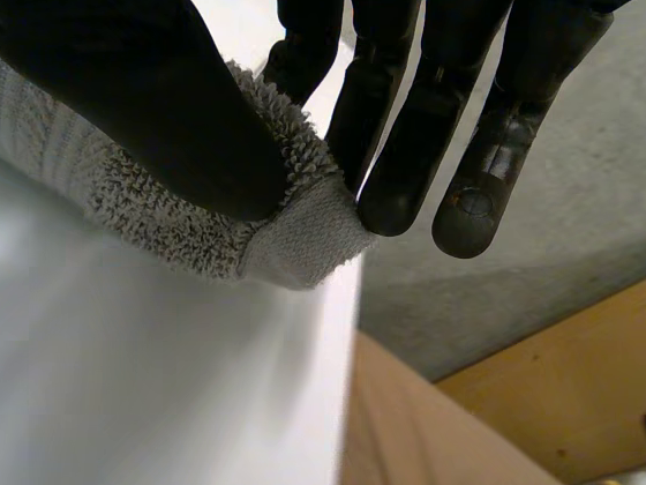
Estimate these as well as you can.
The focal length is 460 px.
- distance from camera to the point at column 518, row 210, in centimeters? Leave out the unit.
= 75.7
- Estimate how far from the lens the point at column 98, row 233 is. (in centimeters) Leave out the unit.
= 16.7
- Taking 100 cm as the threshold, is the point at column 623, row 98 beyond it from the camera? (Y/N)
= N.
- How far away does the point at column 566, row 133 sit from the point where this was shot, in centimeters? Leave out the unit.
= 66.4
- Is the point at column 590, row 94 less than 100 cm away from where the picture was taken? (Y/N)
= Y.
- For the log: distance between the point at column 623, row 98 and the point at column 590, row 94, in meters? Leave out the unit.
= 0.043
